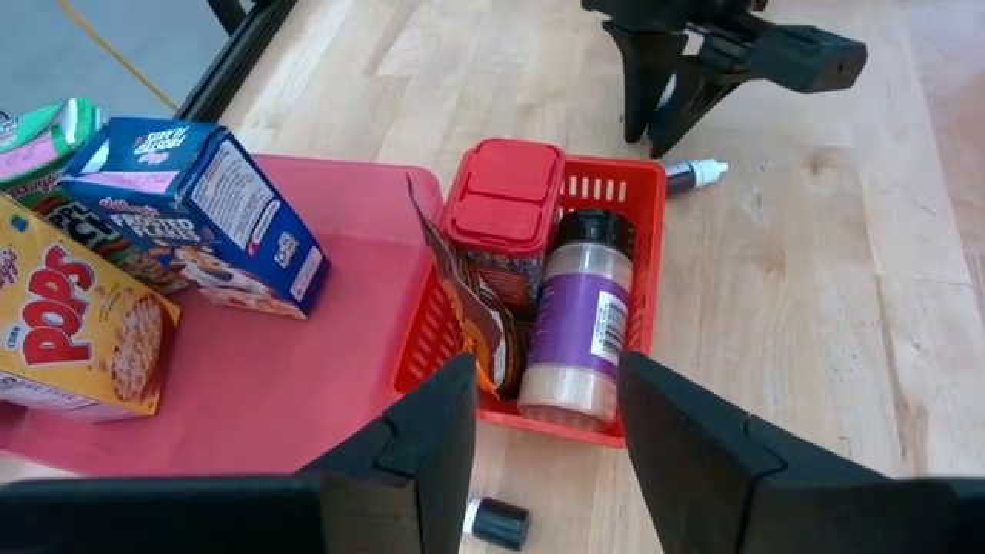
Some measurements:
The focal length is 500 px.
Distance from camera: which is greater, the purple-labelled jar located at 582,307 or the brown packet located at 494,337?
purple-labelled jar

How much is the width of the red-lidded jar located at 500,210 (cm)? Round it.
5

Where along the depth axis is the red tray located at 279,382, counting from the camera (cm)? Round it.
30

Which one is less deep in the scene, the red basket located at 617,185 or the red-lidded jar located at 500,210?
red-lidded jar

